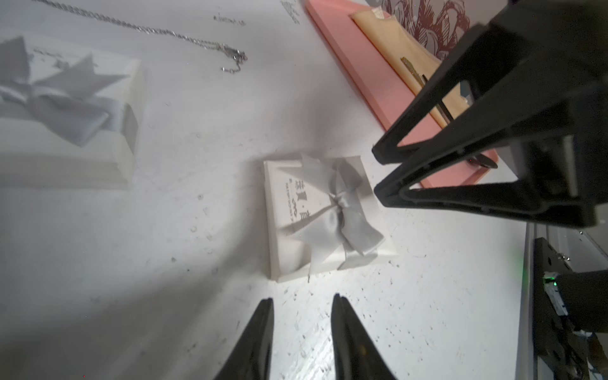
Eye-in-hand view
<question>the spot at pixel (103, 366) or the spot at pixel (301, 107) nearer to camera
Use a full sentence.</question>
<answer>Depth-wise, of the spot at pixel (103, 366) and the spot at pixel (301, 107), the nearer is the spot at pixel (103, 366).</answer>
<question>is the spot at pixel (402, 198) closer than 7 cm to the camera</question>
<answer>Nope</answer>
<question>Say the depth of the spot at pixel (58, 71). I need it in cm. Round it. Use a full sentence.</question>
<answer>The camera is separated from the spot at pixel (58, 71) by 11 cm.</answer>
<question>Report the depth value at the spot at pixel (135, 106). I need it in cm. Round it. Use a full sentence.</question>
<answer>In this image, the depth of the spot at pixel (135, 106) is roughly 13 cm.</answer>
<question>Depth estimate for the spot at pixel (177, 94), please. I need it in cm. Round it. Use a full sentence.</question>
<answer>The spot at pixel (177, 94) has a depth from the camera of 18 cm.</answer>
<question>How far away from the viewer does the spot at pixel (279, 308) sit in cm? Round it. Use a full sentence.</question>
<answer>From the lens, the spot at pixel (279, 308) is about 14 cm away.</answer>
<question>How much distance lies between the spot at pixel (135, 106) and the spot at pixel (177, 94), point to point in cm? Round it. Use a full sentence.</question>
<answer>The spot at pixel (135, 106) and the spot at pixel (177, 94) are 5 cm apart.</answer>
